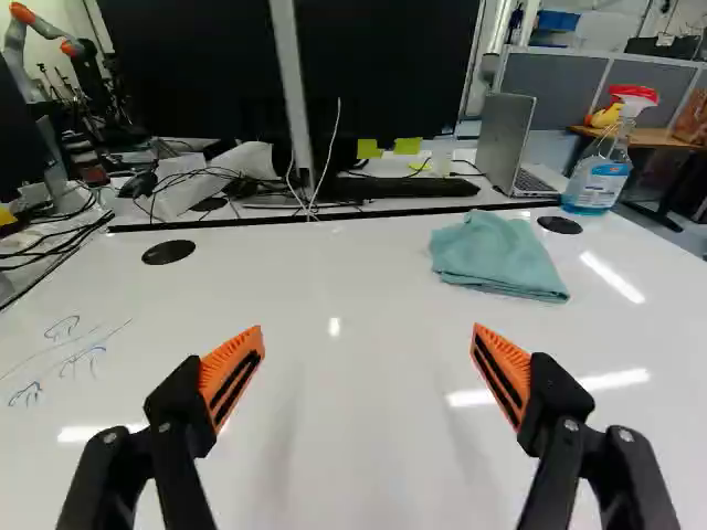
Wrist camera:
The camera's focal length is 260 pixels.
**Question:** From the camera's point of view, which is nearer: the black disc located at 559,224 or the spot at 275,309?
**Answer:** The spot at 275,309.

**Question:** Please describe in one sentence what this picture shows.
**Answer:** Two black and orange gripper jaws extend over a glossy white tabletop holding a folded cloth and a spray bottle, with computer equipment and cables on a desk behind it.

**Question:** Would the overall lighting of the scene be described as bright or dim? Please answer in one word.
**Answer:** Bright

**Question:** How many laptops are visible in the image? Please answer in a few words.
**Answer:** One laptop.

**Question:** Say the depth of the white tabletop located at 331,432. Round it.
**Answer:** 25 centimetres.

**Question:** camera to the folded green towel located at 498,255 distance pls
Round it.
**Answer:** 44 centimetres.

